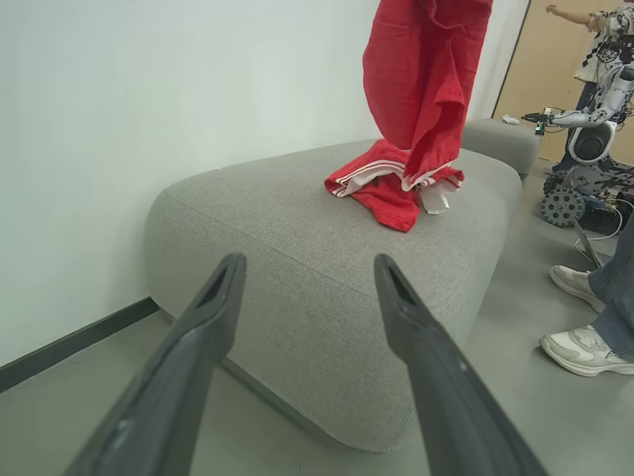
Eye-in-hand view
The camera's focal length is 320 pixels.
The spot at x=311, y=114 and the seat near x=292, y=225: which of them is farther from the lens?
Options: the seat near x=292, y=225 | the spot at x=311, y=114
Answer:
the spot at x=311, y=114
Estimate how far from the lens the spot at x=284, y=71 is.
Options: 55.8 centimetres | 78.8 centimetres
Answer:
78.8 centimetres
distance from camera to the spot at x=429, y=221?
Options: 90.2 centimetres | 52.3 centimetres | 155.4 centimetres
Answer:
52.3 centimetres
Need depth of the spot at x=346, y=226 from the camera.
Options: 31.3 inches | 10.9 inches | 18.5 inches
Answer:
18.5 inches
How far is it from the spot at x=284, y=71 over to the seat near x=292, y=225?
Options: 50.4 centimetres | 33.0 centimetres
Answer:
50.4 centimetres
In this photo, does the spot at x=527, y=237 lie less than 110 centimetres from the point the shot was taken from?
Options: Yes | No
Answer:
No
